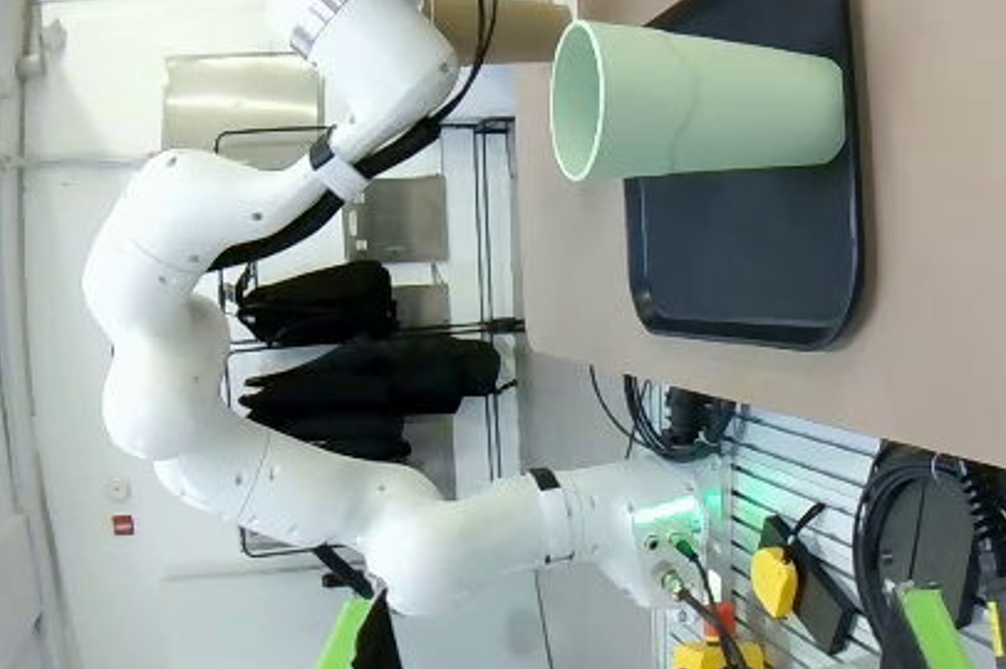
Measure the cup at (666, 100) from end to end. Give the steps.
Actual size ≈ 17.0 cm
Endpoints: (551, 100), (843, 100)
Apparent size = 843 - 551 = 292 px
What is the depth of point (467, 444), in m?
4.303
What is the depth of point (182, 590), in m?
3.852
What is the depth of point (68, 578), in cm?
365.2
